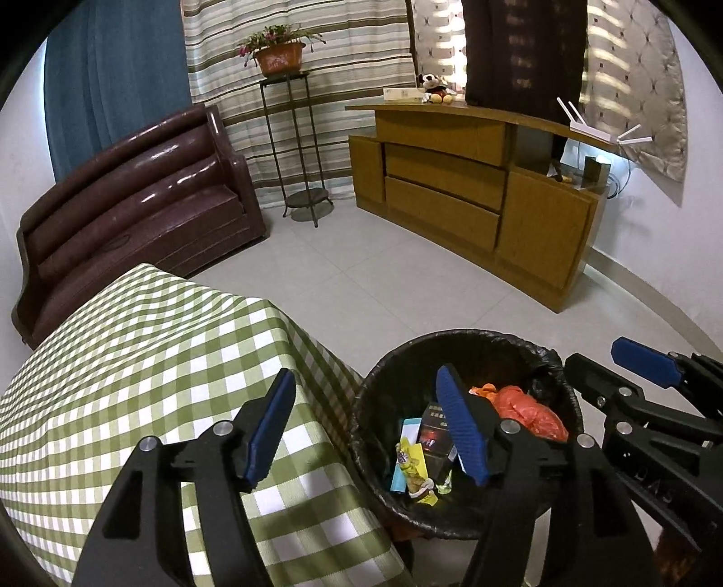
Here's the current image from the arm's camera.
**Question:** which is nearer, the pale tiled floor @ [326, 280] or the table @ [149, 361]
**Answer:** The table.

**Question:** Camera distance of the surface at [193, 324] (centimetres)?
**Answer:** Around 23.6 centimetres.

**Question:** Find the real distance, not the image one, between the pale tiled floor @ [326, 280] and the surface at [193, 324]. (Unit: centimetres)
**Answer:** Around 99.3 centimetres.

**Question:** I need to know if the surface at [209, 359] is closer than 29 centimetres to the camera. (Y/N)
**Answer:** Y.

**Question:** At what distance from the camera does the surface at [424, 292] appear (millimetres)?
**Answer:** Around 1092 millimetres.

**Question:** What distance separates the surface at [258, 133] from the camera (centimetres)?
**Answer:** Around 157.2 centimetres.

